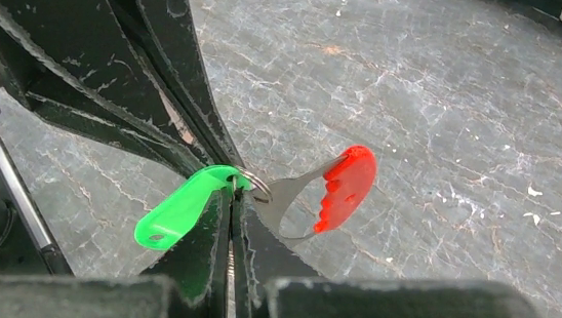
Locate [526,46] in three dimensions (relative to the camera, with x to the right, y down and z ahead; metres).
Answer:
(0.252, -0.117, 0.481)

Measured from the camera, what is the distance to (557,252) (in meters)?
0.37

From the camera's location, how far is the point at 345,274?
1.184ft

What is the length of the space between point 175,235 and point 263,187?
0.123ft

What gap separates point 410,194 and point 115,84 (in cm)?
33.2

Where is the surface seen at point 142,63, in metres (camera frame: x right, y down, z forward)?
(-0.036, -0.025, 0.111)

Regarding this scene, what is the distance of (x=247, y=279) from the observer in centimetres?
7.9

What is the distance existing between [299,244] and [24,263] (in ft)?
0.76

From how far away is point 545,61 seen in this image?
47.1 cm

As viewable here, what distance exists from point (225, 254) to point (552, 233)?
36.9 centimetres

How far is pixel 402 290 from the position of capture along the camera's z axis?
3.4cm

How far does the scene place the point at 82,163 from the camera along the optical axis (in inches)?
16.07

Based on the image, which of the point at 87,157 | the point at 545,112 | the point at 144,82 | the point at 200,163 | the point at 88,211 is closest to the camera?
the point at 144,82

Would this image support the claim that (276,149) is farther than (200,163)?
Yes

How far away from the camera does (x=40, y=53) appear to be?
0.08 m

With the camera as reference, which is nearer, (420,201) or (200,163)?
(200,163)

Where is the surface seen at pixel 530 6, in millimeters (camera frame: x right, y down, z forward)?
(274, -168, 512)

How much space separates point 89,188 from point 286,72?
0.23 meters

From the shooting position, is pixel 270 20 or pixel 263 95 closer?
pixel 263 95

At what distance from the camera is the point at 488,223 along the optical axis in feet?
1.26

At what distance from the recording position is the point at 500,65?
0.47 metres

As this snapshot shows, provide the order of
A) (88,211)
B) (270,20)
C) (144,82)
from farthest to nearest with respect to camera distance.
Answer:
(270,20)
(88,211)
(144,82)

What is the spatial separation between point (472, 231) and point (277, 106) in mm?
205
